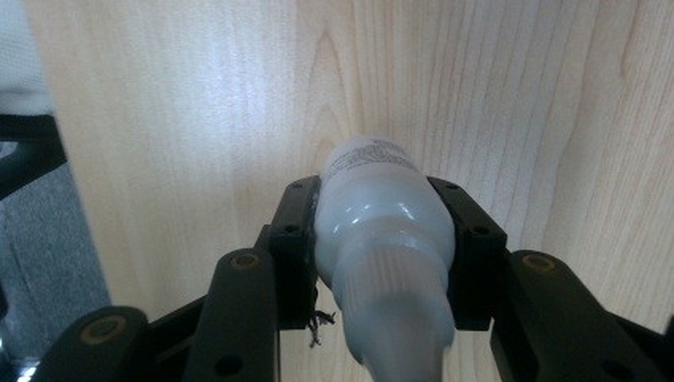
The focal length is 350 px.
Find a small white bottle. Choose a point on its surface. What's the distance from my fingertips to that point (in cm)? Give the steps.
Where the fingertips would meet: at (363, 210), depth ≈ 11.2 cm
Small white bottle: at (382, 226), depth ≈ 7.2 cm
Ahead = object depth − fingertip depth = 7.2 − 11.2 = -4.0 cm
Right of the fingertips ≈ 0.1 cm
Down from the fingertips ≈ 0.1 cm
Distance = √(ahead² + right² + down²) = √((-4.0)² + 0.1² + 0.1²) = 4.0 cm
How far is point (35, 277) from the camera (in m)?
0.928
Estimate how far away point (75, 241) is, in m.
0.885
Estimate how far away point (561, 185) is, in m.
0.168
